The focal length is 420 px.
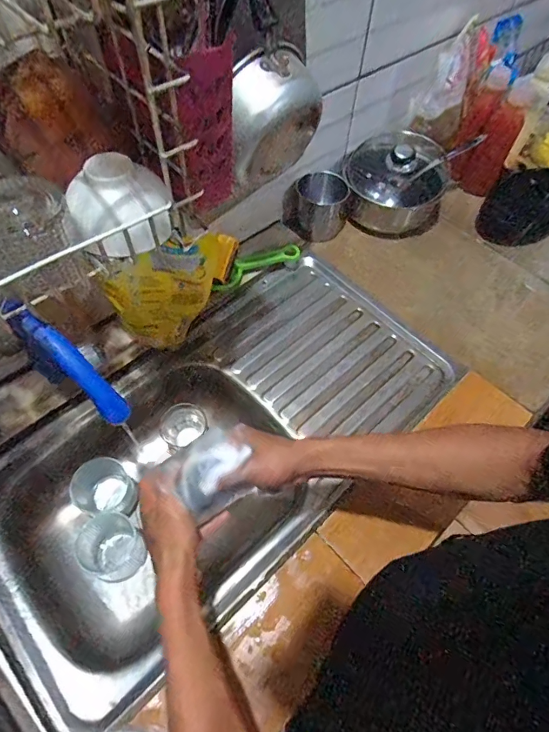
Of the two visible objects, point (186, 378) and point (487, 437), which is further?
point (186, 378)

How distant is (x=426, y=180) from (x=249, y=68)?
0.55 meters

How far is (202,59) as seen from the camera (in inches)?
13.96

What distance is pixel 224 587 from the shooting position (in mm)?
566

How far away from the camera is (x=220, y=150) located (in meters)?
0.44

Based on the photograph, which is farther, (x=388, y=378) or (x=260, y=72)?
(x=388, y=378)

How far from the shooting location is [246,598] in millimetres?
541

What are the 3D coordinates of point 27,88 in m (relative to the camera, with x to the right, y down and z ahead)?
(-0.234, -0.262, 0.400)

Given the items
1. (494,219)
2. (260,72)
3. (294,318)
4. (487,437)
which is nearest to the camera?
(487,437)

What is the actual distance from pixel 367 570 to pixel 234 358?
396mm

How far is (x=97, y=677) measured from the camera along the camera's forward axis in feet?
1.68

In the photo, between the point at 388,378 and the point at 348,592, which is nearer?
the point at 348,592

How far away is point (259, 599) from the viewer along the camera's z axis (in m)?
0.53

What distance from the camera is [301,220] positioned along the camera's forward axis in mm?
879

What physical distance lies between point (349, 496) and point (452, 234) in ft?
2.11

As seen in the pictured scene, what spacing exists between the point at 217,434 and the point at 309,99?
1.521ft

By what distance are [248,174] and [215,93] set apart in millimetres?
230

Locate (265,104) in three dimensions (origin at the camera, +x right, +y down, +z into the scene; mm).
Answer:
(-12, -335, 542)

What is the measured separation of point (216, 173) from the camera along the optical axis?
448 mm

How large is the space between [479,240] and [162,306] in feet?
2.33

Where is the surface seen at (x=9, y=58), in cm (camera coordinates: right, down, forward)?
(-25.3, -29.4, 40.5)

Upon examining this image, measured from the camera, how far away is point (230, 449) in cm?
45.8

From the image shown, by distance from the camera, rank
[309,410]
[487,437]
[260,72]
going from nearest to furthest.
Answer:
[487,437], [260,72], [309,410]
